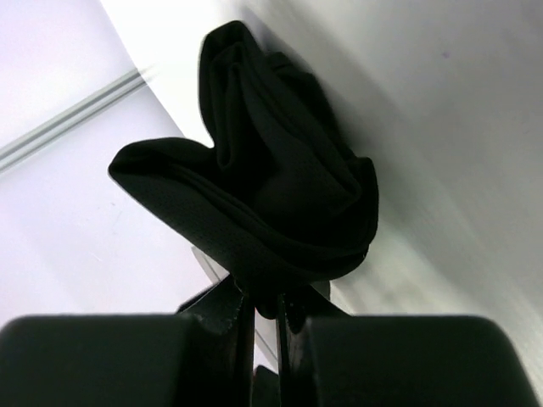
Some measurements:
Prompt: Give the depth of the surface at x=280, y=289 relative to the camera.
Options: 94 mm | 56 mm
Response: 94 mm

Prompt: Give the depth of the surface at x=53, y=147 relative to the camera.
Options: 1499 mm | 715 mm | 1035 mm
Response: 715 mm

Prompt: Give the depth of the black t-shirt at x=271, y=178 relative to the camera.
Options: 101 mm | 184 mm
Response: 101 mm

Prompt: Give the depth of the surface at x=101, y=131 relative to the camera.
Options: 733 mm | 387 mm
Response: 733 mm

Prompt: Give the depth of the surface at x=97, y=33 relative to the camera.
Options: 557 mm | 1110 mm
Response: 557 mm

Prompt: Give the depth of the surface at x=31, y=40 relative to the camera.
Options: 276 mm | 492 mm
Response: 492 mm

